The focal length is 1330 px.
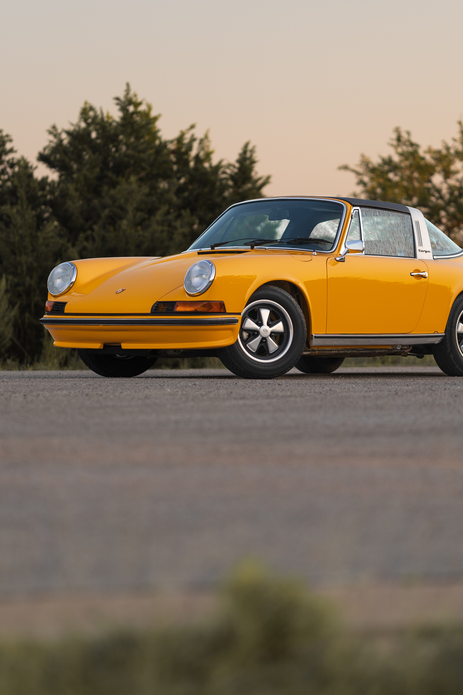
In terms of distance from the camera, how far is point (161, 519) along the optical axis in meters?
4.19

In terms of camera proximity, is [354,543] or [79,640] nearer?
[79,640]

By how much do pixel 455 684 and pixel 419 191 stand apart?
181 ft

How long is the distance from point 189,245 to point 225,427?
15.9 m

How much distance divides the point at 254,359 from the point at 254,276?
675 mm

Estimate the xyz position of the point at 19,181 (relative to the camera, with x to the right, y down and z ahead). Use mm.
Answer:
(-3929, -3080, 24688)

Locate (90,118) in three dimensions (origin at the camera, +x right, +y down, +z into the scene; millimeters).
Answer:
(-3246, -5267, 30439)

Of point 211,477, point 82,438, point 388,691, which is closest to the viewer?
point 388,691

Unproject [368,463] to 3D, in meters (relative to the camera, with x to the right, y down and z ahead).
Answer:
(0.56, 0.48, 5.49)

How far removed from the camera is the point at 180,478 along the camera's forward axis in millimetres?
5033

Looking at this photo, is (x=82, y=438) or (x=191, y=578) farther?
(x=82, y=438)

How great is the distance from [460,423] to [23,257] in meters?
15.1

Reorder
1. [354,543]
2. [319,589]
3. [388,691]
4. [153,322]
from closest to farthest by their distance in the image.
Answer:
[388,691], [319,589], [354,543], [153,322]

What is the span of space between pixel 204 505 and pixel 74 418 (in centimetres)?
297

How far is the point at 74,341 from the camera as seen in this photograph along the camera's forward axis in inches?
438

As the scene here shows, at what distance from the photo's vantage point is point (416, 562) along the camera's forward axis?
362 cm

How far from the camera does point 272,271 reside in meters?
10.8

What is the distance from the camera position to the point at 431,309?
1209 centimetres

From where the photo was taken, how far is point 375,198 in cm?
5807

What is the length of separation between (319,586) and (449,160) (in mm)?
54811

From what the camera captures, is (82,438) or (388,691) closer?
(388,691)

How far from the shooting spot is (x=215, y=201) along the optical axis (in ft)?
97.1

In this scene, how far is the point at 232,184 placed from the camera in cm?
2983
